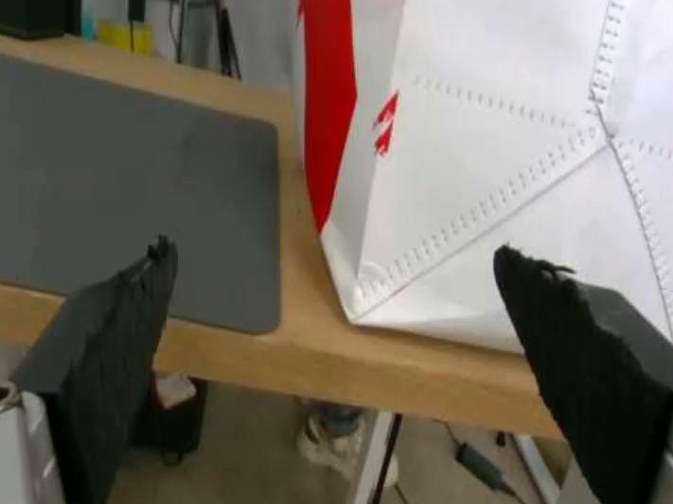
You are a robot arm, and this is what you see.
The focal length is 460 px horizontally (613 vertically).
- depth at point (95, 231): 0.243 meters.
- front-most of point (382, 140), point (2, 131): Point (382, 140).
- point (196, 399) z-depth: 1.136 meters.
